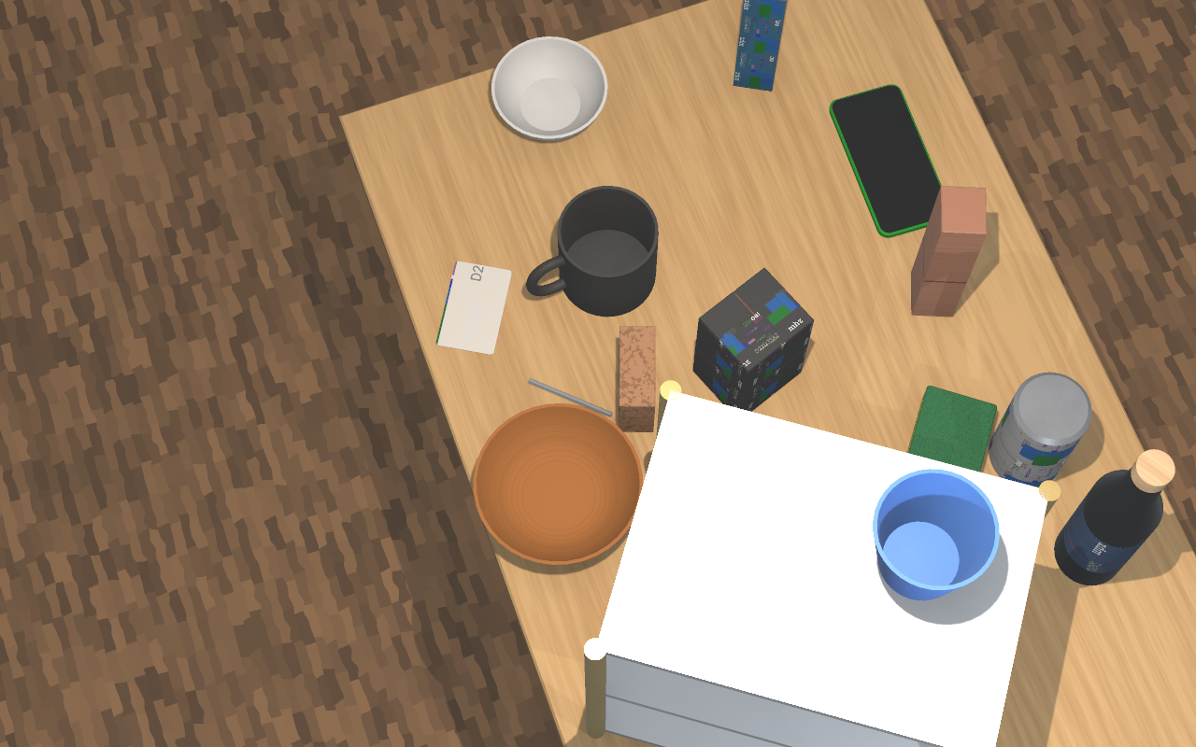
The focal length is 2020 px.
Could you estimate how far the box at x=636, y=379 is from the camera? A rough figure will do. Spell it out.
one hundred seventy-six centimetres
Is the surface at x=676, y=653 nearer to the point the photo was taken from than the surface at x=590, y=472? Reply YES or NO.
YES
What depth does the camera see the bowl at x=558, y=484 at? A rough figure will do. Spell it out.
one hundred seventy-nine centimetres
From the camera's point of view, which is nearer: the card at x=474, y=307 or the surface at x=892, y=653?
the surface at x=892, y=653
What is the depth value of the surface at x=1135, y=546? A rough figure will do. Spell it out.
one hundred sixty-six centimetres
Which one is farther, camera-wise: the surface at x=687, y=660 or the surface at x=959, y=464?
the surface at x=959, y=464
